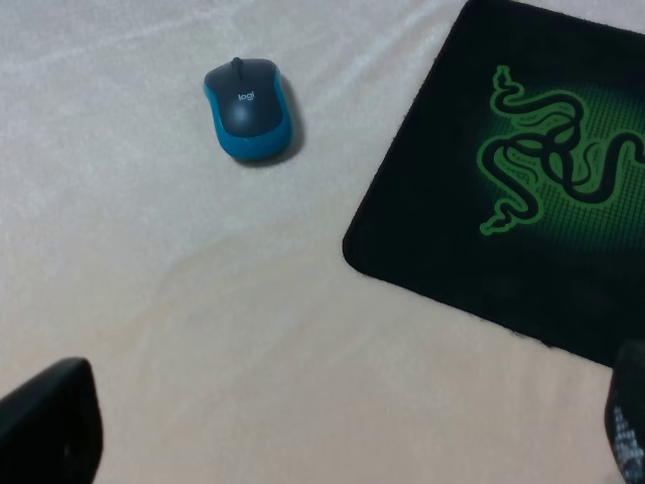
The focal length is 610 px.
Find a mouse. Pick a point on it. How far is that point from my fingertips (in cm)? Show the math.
Where the fingertips would meet: pixel (344, 394), depth ≈ 12.4 cm
Mouse: pixel (250, 109), depth ≈ 41.3 cm
Forward = object depth - fingertip depth = 41.3 - 12.4 = 28.9 cm
Right of the fingertips ≈ -5.6 cm
Down from the fingertips ≈ -12.2 cm
Straight-line distance = sqrt(forward^2 + right^2 + down^2) = sqrt(28.9^2 + (-5.6)^2 + (-12.2)^2) = 31.9 cm
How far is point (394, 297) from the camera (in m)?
0.373
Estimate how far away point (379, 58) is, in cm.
47.7
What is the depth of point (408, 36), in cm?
48.7
